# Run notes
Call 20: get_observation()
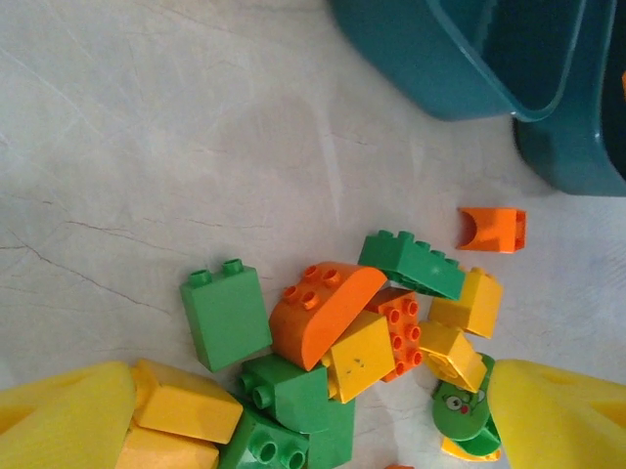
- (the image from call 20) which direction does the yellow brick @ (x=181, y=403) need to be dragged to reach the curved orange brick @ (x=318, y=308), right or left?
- Right.
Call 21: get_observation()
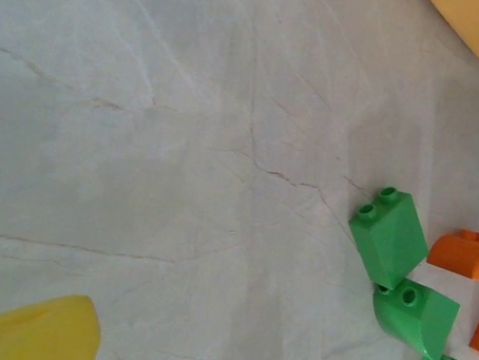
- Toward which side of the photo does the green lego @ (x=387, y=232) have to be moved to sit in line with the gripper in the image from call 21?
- Left.
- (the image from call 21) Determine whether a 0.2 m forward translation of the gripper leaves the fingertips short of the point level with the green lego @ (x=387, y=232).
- No.
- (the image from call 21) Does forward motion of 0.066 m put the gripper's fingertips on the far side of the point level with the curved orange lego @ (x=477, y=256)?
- No.
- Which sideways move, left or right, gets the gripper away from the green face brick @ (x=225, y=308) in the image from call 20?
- Right.
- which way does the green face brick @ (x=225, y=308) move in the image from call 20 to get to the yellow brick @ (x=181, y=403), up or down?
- Down.
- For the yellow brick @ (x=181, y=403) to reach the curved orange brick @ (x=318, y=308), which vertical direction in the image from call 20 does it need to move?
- Up.
